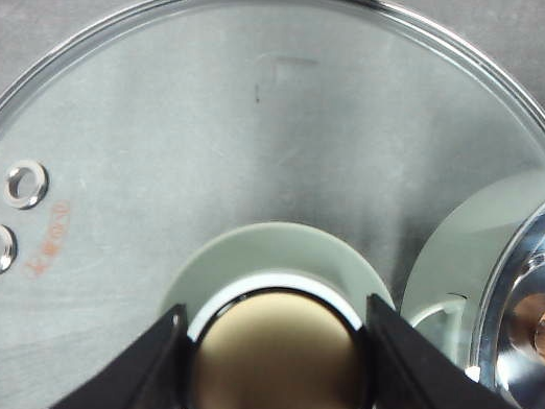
How far is the spot at pixel 308,136 from where the picture was taken?
A) 270 millimeters B) 390 millimeters C) 187 millimeters
B)
What is the distance between the camera and the spot at pixel 46,79?
A) 121 millimeters B) 59 millimeters C) 84 millimeters D) 172 millimeters
D)
From where this photo was taken, how far away is the spot at pixel 399,127?
A) 260 millimeters B) 590 millimeters C) 392 millimeters
C)
From the camera's point of view, is the spot at pixel 480,129 or the spot at pixel 143,391 farther away?
A) the spot at pixel 143,391 B) the spot at pixel 480,129
B)
please estimate depth for the spot at pixel 467,221
A) 326 millimeters B) 1117 millimeters C) 176 millimeters D) 603 millimeters
A)
Depth of the spot at pixel 153,278 from the viewer?
A) 723 millimeters B) 379 millimeters C) 199 millimeters
B)
